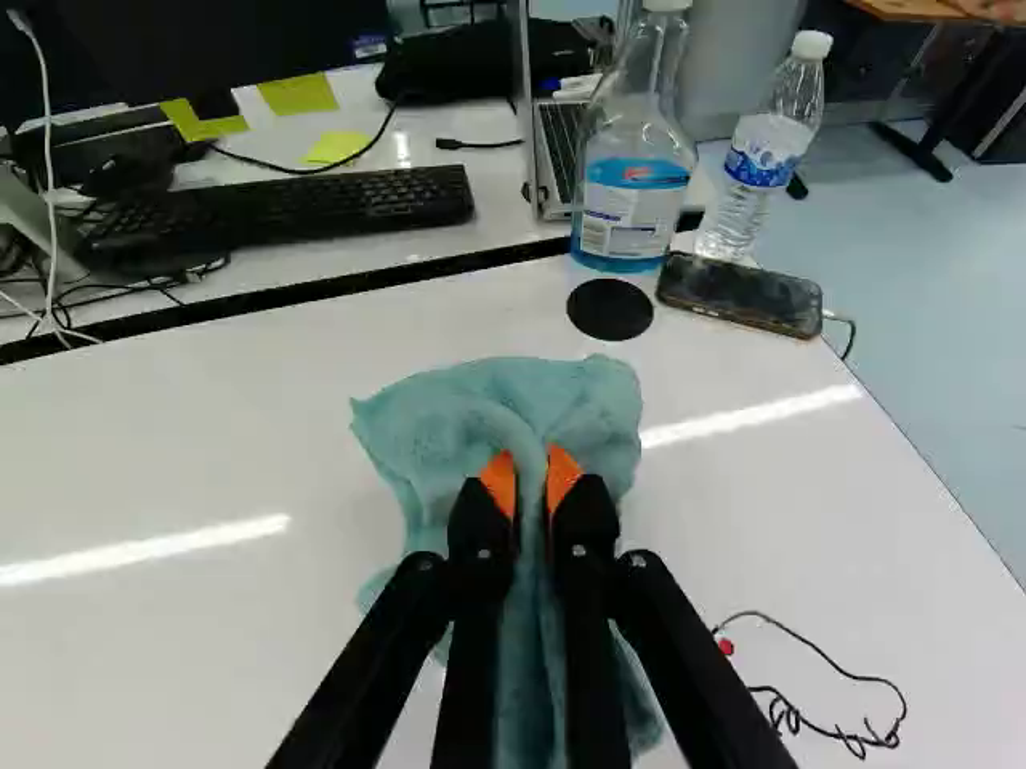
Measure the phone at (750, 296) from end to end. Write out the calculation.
True size ~ 16.4 cm
Edges: (661, 275), (822, 313)
Apparent size = sqrt((822 - 661)**2 + (313 - 275)**2) = 165 px
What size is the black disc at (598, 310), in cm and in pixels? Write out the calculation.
True size ~ 9.1 cm
Edges: (566, 310), (653, 310)
Apparent size = 653 - 566 = 87 px
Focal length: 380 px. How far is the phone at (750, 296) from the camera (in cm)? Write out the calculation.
Depth = focal length * true size / apparent size = 380 * 16.4 / 165 = 37.8 cm
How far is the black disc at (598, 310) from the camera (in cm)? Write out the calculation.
Depth = focal length * true size / apparent size = 380 * 9.1 / 87 = 39.7 cm
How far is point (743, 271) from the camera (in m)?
0.416
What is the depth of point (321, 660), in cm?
24.2
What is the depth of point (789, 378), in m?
0.357
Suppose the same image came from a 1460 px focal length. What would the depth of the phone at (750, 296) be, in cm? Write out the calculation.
Depth = focal length * true size / apparent size = 1460 * 16.4 / 165 = 145.1 cm
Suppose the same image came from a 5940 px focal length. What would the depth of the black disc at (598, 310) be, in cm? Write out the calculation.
Depth = focal length * true size / apparent size = 5940 * 9.1 / 87 = 621.3 cm
